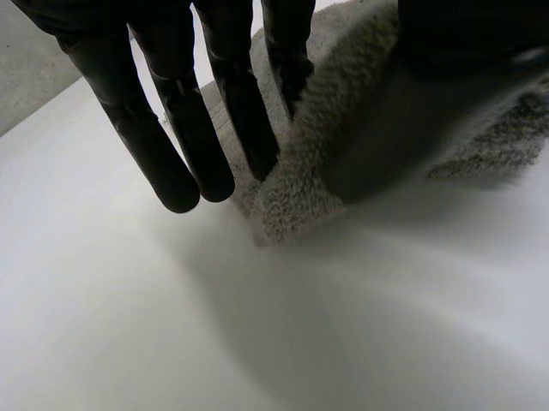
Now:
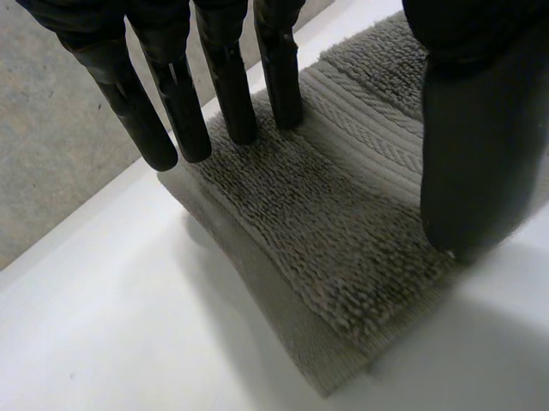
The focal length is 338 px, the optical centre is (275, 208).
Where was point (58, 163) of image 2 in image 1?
out of view
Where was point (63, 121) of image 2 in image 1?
out of view
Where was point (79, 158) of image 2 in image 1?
out of view
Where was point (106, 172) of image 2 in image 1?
out of view
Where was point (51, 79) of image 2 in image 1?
out of view
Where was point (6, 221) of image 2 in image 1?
out of view
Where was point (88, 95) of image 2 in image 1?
out of view
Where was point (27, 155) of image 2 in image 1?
out of view
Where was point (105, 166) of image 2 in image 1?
out of view
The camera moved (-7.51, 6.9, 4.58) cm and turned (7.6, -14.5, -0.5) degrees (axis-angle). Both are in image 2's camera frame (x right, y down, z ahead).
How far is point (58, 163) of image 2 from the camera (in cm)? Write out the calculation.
Match in image 1: out of view, so can't triangulate
Depth ≈ 52.4 cm
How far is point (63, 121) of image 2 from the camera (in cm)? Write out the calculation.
Match in image 1: out of view, so can't triangulate
Depth ≈ 51.4 cm
